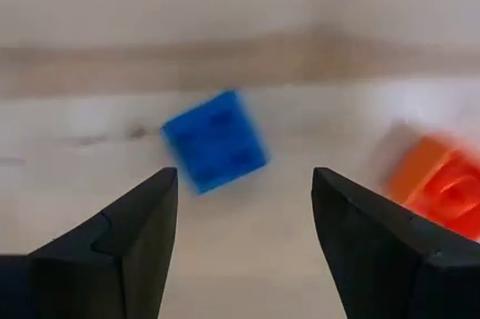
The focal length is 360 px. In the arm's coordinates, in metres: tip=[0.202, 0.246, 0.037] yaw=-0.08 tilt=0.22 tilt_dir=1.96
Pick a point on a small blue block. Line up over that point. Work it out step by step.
Small blue block: at (209, 135)
Spot straight below the gripper: (250, 159)
Error right in the picture ≈ -0.015 m
Error up in the picture ≈ 0.010 m
Picture right, in the arm's axes = (cos(yaw), sin(yaw)) = (cos(-0.08), sin(-0.08)) = (0.997, -0.080)
Picture up, in the arm's axes = (-sin(yaw), cos(yaw)) = (0.080, 0.997)
Move = error right · picture right + error up · picture up = -0.015 · (0.997, -0.080) + 0.010 · (0.080, 0.997) = (-0.014, 0.011) m
Target = tip + move = (0.202, 0.246) + (-0.014, 0.011) = (0.188, 0.257) m
Length of the move = √((-0.014)² + 0.011²) = 0.018 m
Lined up to begin with (within 0.02 m)? 0.018 < 0.02, so yes
